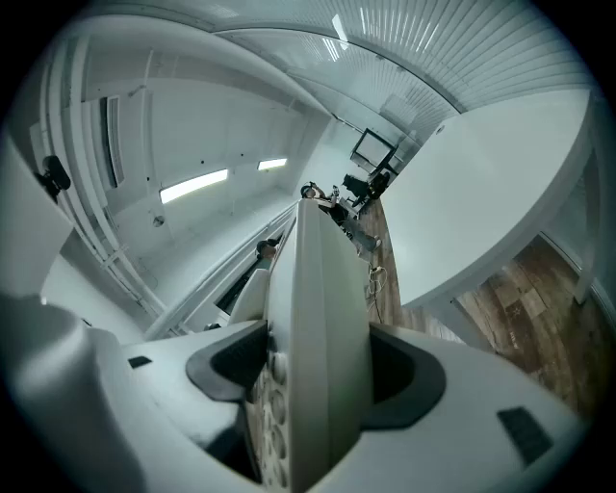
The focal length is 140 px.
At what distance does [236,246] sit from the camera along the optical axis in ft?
8.721

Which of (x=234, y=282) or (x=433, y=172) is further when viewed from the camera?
(x=234, y=282)

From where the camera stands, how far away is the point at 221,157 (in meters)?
2.425

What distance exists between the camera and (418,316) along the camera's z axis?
1.001 meters

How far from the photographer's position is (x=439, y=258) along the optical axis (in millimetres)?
220

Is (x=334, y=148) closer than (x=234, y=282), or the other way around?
(x=234, y=282)

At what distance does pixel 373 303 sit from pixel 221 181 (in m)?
3.700

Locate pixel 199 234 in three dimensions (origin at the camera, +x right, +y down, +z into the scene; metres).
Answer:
(-2.351, -0.324, 2.687)

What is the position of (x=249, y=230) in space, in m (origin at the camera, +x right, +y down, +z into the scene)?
(-1.449, -0.460, 3.374)

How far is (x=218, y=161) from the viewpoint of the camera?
240.9 cm

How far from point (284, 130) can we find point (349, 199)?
113.65 inches

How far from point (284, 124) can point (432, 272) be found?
4.678 m

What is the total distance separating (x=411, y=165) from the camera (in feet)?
2.007

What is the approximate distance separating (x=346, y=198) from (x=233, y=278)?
157.57 inches

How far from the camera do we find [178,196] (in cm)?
157.1

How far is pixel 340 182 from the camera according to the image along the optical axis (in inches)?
167.80

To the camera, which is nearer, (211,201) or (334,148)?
(211,201)
